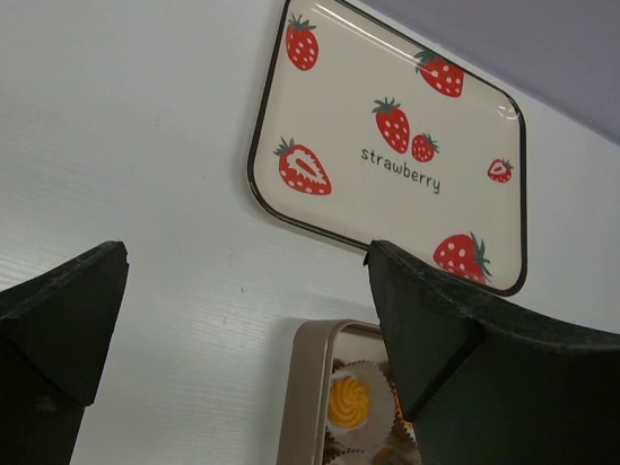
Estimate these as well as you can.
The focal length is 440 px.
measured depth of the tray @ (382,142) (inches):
18.5
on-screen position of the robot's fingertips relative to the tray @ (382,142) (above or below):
below
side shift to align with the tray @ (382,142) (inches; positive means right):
+5.2
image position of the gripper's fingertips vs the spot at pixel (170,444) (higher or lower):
higher
